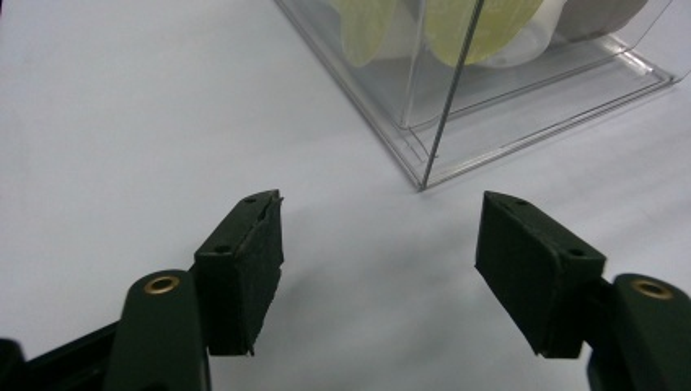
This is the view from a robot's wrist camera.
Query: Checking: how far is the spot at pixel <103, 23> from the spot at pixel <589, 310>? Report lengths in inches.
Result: 10.4 in
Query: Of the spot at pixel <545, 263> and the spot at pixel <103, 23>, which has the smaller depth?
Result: the spot at pixel <545, 263>
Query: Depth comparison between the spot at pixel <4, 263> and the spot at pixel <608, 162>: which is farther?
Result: the spot at pixel <608, 162>
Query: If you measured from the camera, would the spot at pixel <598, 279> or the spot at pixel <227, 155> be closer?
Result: the spot at pixel <598, 279>
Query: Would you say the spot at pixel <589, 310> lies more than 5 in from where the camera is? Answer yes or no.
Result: no
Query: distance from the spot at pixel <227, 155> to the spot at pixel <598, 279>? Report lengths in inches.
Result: 5.3 in
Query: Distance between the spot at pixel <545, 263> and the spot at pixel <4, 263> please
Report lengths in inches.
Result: 6.6 in
